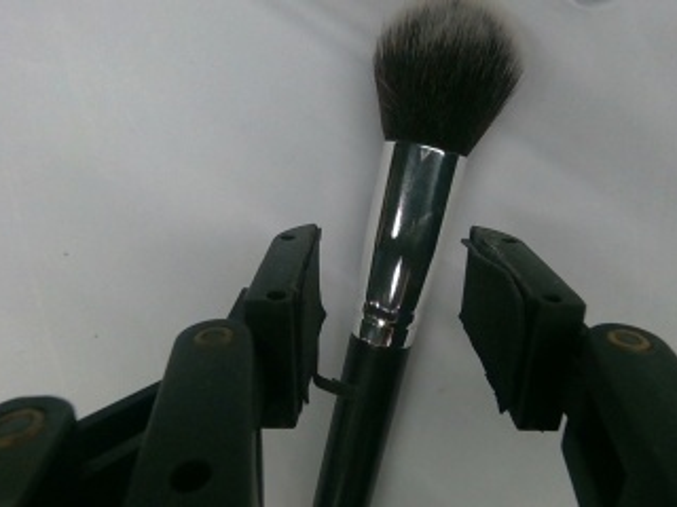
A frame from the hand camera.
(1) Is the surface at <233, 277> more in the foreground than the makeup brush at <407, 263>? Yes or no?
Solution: no
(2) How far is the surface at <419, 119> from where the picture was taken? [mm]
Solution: 104 mm
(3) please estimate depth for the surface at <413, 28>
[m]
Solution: 0.088 m
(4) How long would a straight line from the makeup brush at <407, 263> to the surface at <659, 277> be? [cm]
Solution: 7.5 cm
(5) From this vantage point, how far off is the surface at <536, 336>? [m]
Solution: 0.074 m
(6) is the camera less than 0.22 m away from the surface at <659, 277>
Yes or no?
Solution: yes
